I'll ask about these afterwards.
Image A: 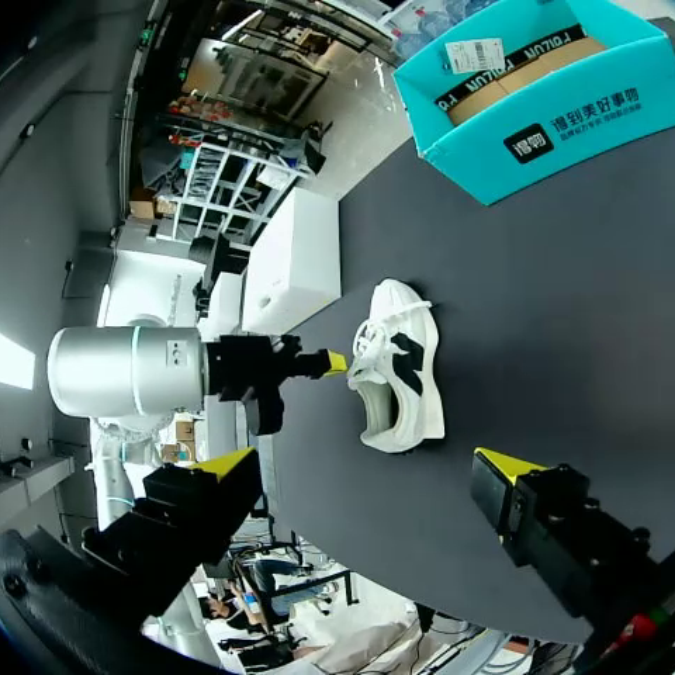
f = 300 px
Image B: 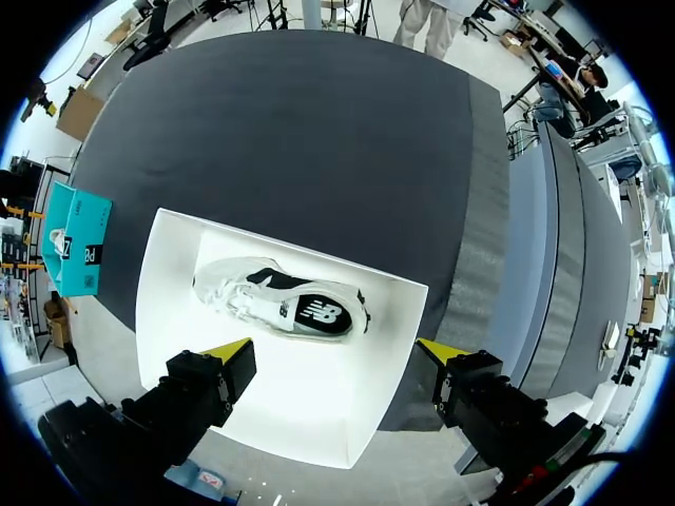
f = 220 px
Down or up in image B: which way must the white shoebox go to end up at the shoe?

up

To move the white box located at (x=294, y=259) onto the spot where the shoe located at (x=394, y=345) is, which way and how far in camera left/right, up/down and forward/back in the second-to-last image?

0.205 m right; 0.194 m down; 0.191 m back

